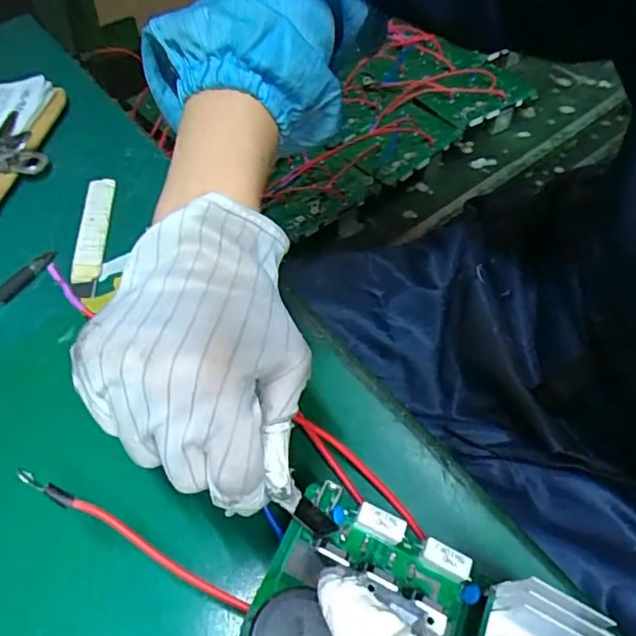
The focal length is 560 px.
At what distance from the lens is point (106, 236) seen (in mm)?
445

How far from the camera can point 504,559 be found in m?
0.278

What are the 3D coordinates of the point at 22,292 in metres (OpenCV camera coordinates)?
(-0.218, -0.019, 0.411)

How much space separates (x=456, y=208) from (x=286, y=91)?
21.16 inches

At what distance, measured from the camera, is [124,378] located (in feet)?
0.713

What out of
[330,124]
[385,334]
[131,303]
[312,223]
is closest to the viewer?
[131,303]

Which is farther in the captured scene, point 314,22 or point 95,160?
point 95,160

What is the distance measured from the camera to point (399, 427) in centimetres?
32.6

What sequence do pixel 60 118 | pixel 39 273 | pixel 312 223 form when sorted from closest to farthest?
1. pixel 39 273
2. pixel 60 118
3. pixel 312 223

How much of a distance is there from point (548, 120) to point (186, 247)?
0.853m

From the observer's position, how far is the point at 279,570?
0.803 ft

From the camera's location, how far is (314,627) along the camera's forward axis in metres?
0.188

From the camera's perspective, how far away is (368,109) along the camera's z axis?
86.2 cm

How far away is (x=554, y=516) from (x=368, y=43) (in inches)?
12.76

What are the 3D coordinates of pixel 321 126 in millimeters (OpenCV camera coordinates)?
(2, -109, 319)

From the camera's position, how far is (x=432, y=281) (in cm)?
47.1

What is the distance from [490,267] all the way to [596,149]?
693 mm

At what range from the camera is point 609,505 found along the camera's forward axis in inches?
14.98

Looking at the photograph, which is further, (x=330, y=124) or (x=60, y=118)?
(x=60, y=118)

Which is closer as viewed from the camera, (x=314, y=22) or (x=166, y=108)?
(x=314, y=22)

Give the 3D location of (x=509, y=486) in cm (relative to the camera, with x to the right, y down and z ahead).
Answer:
(13.5, 11.9, 39.2)

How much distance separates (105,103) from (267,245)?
40.3 cm

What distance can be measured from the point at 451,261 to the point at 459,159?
0.450m
